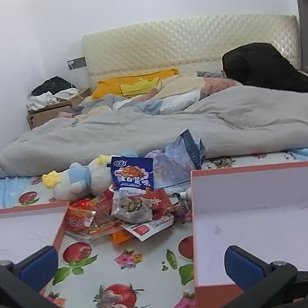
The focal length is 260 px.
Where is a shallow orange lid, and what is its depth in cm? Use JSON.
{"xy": [22, 228], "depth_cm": 65.9}
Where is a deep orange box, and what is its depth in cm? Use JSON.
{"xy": [277, 221], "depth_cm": 52.0}
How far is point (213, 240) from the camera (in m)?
0.519
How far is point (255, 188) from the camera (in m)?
0.547
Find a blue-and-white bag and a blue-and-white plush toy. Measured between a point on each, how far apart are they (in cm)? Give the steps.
Blue-and-white bag: at (132, 176), depth ≈ 68.3 cm
Blue-and-white plush toy: at (78, 179), depth ≈ 69.1 cm
Offset in the image plane ≈ 14.9 cm
Depth offset = 69.1 - 68.3 = 0.8 cm
Distance = √(offset in the image plane² + depth offset²) = √(14.9² + 0.8²) = 14.9 cm
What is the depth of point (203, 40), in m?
1.790
